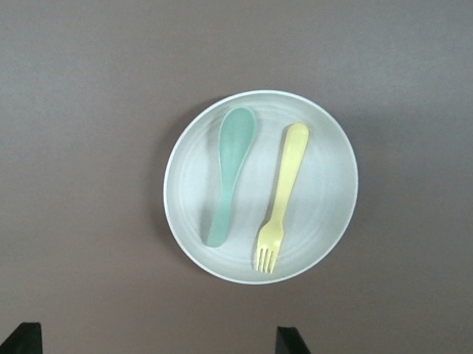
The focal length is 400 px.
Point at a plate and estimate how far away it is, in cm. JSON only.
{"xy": [323, 198], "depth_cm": 42.6}
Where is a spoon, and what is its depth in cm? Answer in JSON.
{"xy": [239, 123], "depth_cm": 38.9}
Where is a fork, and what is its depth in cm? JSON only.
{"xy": [296, 138], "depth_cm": 40.5}
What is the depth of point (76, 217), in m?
0.416
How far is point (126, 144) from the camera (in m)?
0.405
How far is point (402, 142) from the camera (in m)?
0.427
